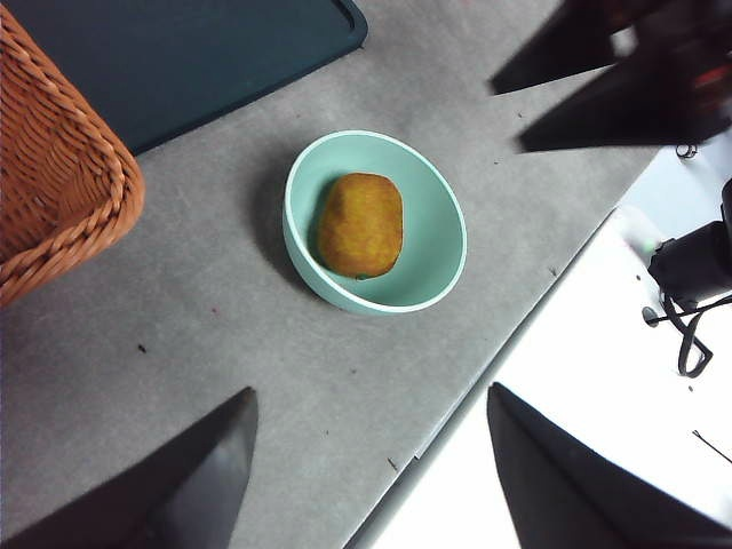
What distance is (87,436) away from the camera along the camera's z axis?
0.253 m

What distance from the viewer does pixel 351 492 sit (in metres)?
0.299

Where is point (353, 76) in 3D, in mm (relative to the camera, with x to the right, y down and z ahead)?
(-17, -161, 421)

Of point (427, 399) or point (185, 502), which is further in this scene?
point (427, 399)

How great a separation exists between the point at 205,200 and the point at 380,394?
0.164 meters

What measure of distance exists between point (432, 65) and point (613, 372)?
0.306 meters

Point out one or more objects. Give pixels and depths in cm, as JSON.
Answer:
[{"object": "plate", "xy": [196, 58], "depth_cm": 35.4}, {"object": "bowl", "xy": [434, 229], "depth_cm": 36.1}]

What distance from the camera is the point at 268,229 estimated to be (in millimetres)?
339

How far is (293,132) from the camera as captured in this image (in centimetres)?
37.5

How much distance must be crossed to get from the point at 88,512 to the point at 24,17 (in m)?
0.348

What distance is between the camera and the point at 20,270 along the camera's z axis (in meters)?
0.210

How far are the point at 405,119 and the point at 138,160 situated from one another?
0.694 ft

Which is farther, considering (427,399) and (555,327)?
(555,327)

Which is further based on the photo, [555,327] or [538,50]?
[555,327]

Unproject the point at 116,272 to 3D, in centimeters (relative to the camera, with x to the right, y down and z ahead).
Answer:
(-14.1, -0.1, 28.6)

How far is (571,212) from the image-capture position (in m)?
0.478

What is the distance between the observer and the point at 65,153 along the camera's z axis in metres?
0.252

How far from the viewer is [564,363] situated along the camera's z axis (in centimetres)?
40.5
